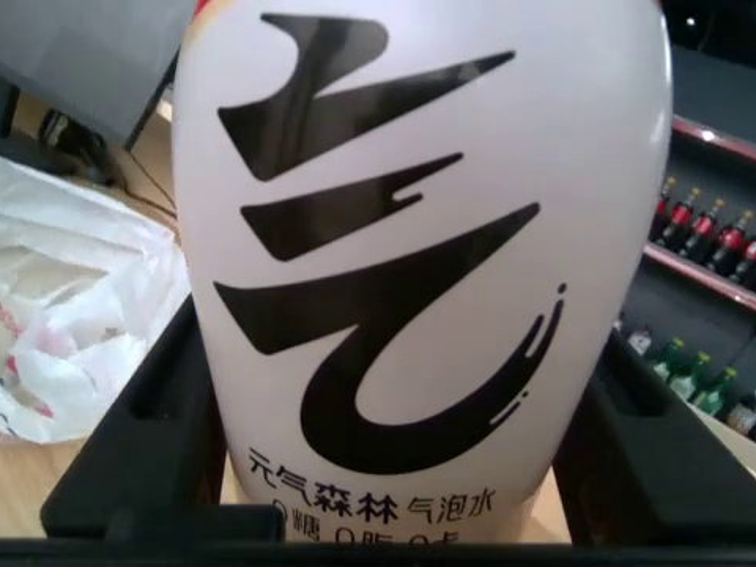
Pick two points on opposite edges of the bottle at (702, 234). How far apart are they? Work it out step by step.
Real size ~ 22.6 cm
Endpoints: (691, 258), (719, 199)
Size in pixels = sqrt((719 - 691)**2 + (258 - 199)**2) = 65 px
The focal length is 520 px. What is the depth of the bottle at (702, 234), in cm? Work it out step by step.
Depth = focal length * real size / size in pixels = 520 * 22.6 / 65 = 180.8 cm
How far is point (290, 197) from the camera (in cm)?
6.0
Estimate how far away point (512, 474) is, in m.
0.08
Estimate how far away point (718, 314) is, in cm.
175.5
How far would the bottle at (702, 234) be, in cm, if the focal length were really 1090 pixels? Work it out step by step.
Depth = focal length * real size / size in pixels = 1090 * 22.6 / 65 = 379.0 cm
